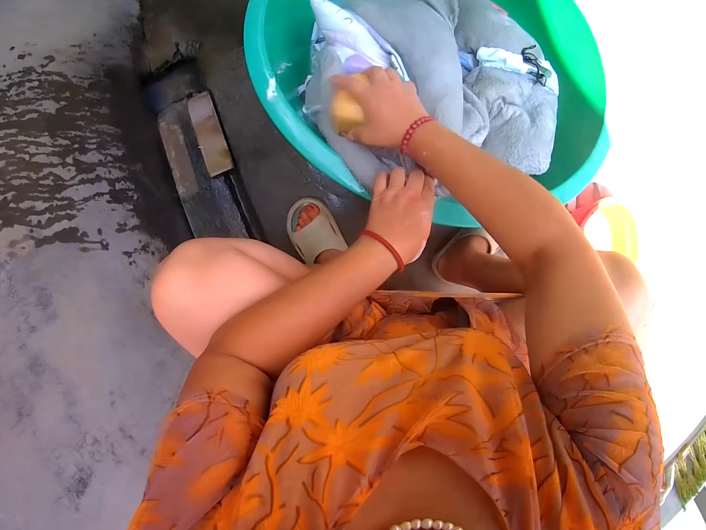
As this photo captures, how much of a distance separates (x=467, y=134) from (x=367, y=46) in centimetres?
23.5

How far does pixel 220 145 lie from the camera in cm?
61.1

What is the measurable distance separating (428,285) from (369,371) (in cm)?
55.3

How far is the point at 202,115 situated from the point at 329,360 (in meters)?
0.654

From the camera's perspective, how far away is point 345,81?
13.84 inches

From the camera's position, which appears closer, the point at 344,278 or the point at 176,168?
the point at 344,278

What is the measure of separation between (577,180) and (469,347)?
0.435 meters

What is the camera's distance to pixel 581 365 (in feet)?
0.508

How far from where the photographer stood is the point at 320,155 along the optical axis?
42.8 cm

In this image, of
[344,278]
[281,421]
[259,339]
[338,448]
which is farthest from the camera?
[344,278]

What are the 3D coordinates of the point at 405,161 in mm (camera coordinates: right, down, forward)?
(80, -157, 426)

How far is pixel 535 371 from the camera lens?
0.199 metres

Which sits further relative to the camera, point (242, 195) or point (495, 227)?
point (242, 195)

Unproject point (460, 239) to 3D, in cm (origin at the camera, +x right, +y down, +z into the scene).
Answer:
(24.0, -5.8, 63.2)

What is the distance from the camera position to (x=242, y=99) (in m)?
0.608

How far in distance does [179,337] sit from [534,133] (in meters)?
0.638

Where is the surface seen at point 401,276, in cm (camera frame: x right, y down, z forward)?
(11.4, 2.5, 68.7)

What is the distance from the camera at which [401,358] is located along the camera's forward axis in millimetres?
236

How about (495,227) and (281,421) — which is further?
(495,227)

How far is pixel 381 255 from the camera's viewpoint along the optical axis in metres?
0.339

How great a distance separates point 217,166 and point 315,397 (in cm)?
60.7

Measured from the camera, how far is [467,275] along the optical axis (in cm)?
57.7

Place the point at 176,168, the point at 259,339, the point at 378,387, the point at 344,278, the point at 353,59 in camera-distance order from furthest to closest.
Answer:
1. the point at 176,168
2. the point at 353,59
3. the point at 344,278
4. the point at 259,339
5. the point at 378,387
